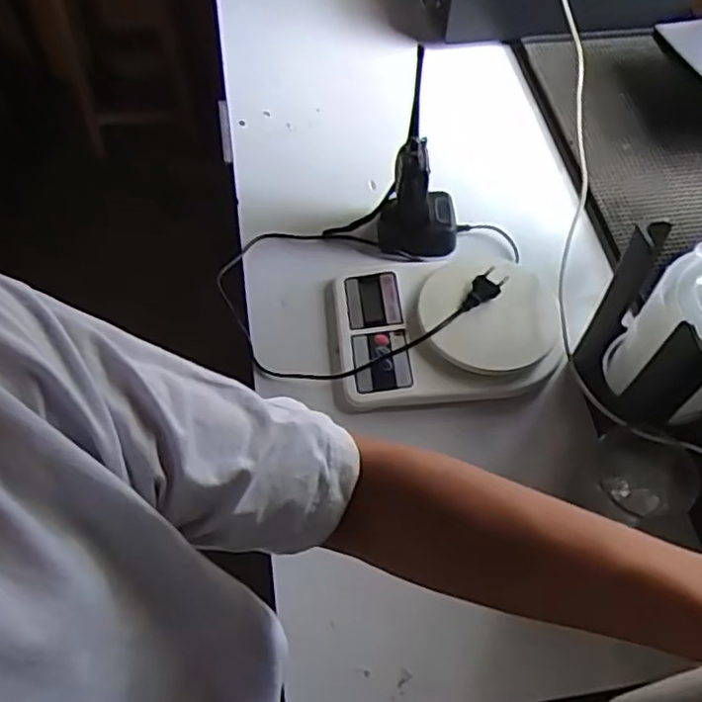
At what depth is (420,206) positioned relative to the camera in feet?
2.286

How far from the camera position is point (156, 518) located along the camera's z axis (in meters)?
0.292

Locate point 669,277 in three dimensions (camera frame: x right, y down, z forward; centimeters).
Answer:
(25.7, -5.9, 54.0)

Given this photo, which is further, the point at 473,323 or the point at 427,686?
the point at 473,323

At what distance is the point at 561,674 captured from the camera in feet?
1.703

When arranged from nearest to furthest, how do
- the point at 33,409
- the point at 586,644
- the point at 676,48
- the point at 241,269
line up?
the point at 33,409 < the point at 586,644 < the point at 241,269 < the point at 676,48

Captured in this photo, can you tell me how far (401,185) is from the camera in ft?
2.236

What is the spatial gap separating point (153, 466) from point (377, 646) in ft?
1.106

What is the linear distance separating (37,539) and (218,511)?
8.3 centimetres

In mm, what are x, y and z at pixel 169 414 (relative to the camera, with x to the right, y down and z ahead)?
(-80, 28, 297)

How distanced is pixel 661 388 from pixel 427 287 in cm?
25.1

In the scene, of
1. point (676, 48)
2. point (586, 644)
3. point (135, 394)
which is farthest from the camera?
point (676, 48)

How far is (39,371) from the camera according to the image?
25.0 centimetres

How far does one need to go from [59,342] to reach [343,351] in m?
0.431

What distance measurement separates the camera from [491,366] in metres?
0.649

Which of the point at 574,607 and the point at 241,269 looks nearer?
the point at 574,607

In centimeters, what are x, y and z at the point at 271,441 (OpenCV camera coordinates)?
(-3.9, 4.4, 32.6)

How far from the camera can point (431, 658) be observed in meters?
0.536

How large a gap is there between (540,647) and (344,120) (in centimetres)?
103.7

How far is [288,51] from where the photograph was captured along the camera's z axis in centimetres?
122.9

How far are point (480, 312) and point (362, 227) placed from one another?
0.578ft

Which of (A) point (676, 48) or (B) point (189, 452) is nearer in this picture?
(B) point (189, 452)

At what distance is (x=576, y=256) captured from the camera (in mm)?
1052
